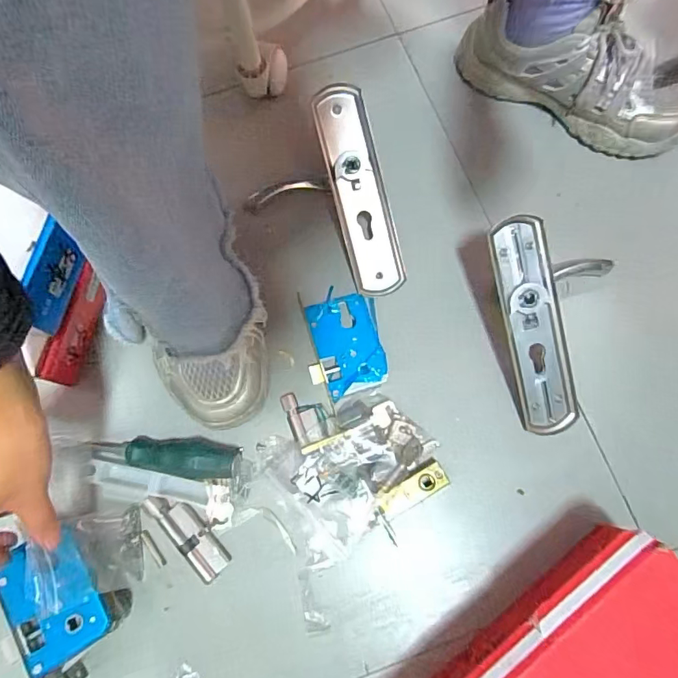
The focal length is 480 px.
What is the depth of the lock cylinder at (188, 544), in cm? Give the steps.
Opposite edges: (148, 497), (216, 579)
True span: about 9.3 cm
Span in pixels = sqrt((216 - 148)^2 + (579 - 497)^2) = 107 px
Depth = focal length * true span / span in pixels = 480 * 9.3 / 107 = 41.7 cm
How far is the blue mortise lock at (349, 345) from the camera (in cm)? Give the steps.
Opposite edges: (330, 286), (354, 392)
True span: about 10.3 cm
Span in pixels = sqrt((354 - 330)^2 + (392 - 286)^2) = 109 px
Depth = focal length * true span / span in pixels = 480 * 10.3 / 109 = 45.4 cm
